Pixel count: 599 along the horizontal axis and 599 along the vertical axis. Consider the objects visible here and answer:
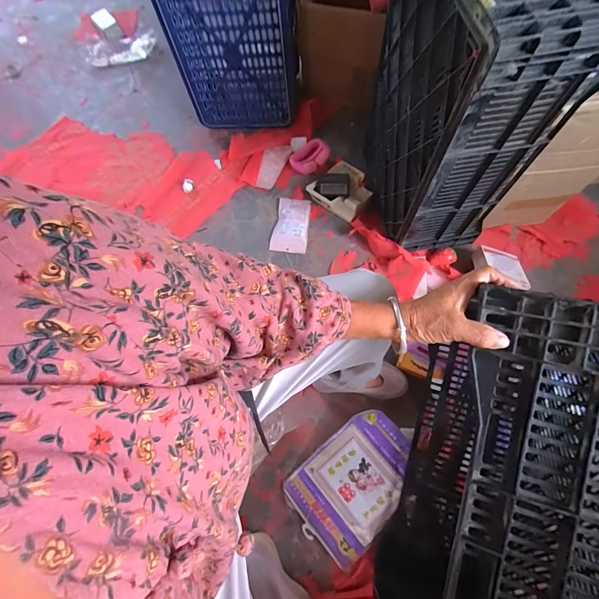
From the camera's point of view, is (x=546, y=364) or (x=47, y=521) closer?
(x=47, y=521)

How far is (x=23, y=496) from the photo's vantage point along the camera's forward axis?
12.0cm

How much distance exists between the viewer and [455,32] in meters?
0.50

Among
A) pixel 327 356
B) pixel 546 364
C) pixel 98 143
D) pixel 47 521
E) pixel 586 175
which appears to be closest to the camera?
pixel 47 521

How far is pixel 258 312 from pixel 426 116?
0.59 meters

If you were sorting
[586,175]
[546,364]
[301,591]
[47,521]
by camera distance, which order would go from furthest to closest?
1. [586,175]
2. [301,591]
3. [546,364]
4. [47,521]

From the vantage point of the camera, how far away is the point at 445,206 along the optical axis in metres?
0.77

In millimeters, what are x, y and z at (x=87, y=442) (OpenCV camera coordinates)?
(-96, 65, 148)

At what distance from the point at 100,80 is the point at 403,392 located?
64.33 inches

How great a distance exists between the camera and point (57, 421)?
0.14 meters

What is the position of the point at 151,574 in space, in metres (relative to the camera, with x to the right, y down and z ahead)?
(-0.078, 0.145, 0.175)

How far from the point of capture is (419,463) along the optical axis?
2.247 feet

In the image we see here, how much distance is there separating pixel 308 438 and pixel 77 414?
0.72 metres

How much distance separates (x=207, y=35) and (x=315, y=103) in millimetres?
422

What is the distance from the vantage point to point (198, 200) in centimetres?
106.9

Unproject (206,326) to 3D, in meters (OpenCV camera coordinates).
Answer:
(-0.074, 0.021, 0.259)

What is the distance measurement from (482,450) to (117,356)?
346 millimetres

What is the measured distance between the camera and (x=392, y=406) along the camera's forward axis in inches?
33.41

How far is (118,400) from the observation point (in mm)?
155

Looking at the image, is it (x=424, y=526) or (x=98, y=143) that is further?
(x=98, y=143)

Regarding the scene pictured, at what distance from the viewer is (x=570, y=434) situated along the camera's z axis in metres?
0.31

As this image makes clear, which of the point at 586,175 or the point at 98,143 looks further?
the point at 98,143

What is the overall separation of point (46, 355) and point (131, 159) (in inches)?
50.99
